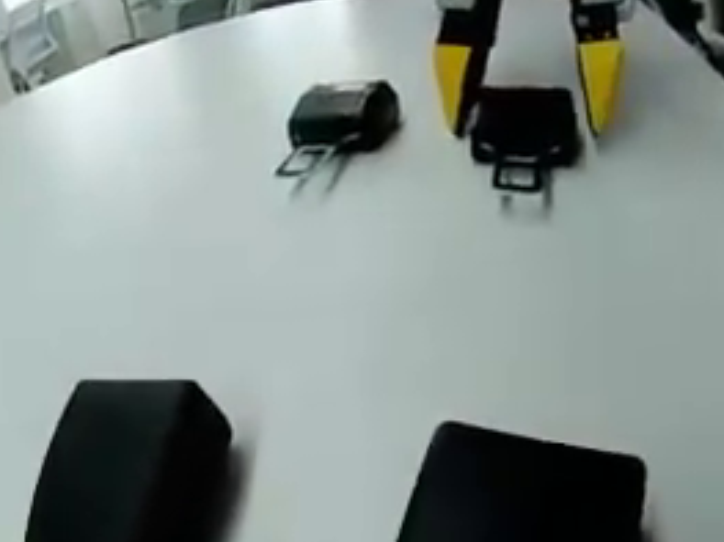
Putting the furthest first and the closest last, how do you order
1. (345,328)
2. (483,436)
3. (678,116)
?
(678,116) → (345,328) → (483,436)

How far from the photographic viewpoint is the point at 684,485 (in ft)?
0.408

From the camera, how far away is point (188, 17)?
2.068 metres

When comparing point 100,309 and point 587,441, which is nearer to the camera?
point 587,441

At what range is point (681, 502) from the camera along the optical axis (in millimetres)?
121

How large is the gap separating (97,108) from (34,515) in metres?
0.457

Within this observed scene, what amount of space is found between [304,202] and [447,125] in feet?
0.294

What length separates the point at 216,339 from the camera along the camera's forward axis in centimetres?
20.5

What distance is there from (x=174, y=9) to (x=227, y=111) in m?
1.975

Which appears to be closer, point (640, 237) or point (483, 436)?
point (483, 436)

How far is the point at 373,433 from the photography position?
15.9 centimetres

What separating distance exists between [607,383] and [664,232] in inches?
3.27

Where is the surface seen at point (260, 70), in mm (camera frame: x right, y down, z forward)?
(-87, -163, 448)

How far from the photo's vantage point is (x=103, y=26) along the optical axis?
4.204 m

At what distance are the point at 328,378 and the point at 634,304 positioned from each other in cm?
10.3

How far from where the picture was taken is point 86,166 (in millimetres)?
381

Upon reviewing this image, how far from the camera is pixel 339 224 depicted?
24.4cm

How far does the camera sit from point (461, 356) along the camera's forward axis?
0.175 metres

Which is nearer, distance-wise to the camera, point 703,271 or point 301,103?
point 703,271

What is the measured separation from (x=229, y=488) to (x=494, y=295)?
0.105 meters

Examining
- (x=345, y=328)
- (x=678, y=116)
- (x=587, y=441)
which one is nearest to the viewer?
(x=587, y=441)

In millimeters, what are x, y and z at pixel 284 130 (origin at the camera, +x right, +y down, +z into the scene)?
(-47, -83, 336)

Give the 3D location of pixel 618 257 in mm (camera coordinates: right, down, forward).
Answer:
(92, -7, 197)
